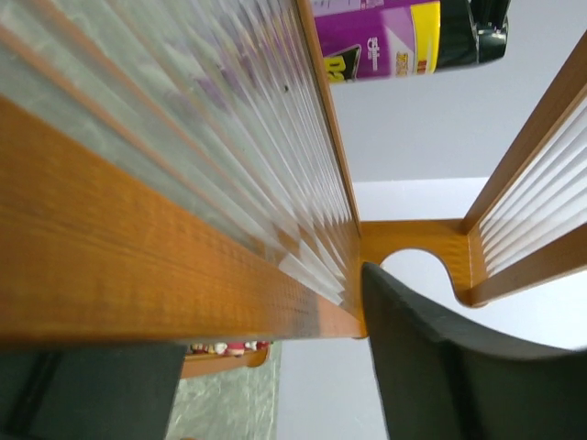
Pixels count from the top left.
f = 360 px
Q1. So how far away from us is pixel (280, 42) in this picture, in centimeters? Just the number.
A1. 14.7

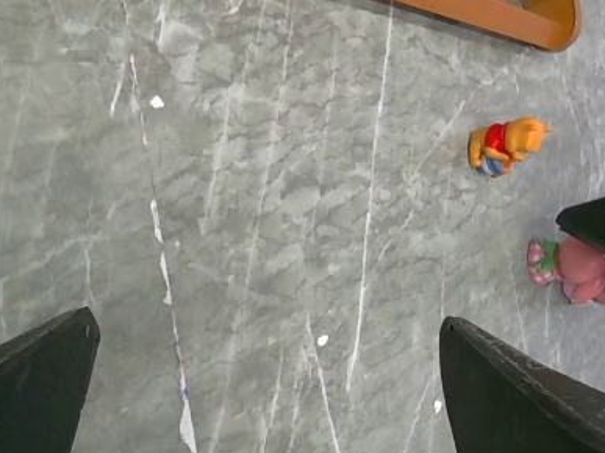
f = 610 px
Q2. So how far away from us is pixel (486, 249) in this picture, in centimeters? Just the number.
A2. 43.2

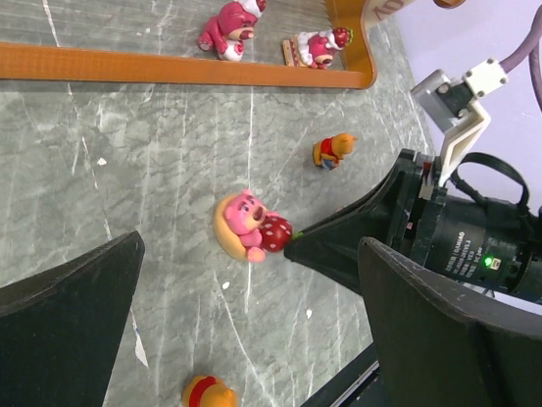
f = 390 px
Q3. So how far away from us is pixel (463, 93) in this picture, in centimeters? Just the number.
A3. 23.2

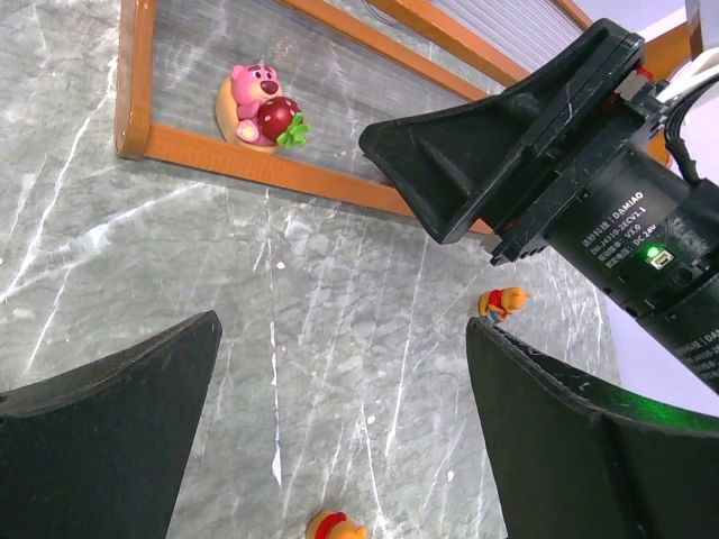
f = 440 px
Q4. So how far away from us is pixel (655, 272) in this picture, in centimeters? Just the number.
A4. 17.4

